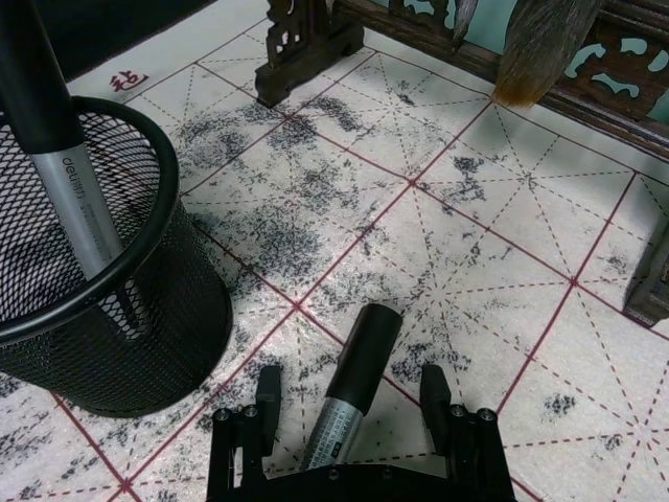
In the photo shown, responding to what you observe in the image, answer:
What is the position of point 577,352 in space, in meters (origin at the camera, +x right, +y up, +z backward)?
(0.111, -0.046, -0.185)

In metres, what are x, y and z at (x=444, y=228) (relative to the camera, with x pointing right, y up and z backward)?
(0.061, 0.012, -0.221)

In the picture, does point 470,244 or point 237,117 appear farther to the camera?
point 237,117

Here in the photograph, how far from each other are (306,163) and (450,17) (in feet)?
0.361

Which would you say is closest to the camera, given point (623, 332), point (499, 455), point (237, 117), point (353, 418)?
point (499, 455)

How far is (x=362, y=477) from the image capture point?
4.04 inches

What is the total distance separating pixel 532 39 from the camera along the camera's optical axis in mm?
161

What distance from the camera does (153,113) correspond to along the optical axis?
0.905 ft

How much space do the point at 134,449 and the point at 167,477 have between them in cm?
1.9

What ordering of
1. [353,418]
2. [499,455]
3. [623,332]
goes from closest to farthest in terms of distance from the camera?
[499,455] → [353,418] → [623,332]

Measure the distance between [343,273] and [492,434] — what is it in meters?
0.102

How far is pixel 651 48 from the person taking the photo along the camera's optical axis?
163 mm

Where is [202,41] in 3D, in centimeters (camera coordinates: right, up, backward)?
(-10.2, 16.5, -32.1)

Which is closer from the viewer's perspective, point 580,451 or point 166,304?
point 166,304

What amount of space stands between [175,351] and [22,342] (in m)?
0.054

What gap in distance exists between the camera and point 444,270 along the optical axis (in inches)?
8.19

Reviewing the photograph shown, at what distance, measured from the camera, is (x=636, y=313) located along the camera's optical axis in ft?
0.629

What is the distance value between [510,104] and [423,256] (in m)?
0.083

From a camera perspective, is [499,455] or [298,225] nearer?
[499,455]

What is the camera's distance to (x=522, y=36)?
0.163 meters

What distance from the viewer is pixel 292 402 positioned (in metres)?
0.176

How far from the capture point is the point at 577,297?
0.655 feet

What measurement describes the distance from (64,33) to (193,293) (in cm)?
31.0
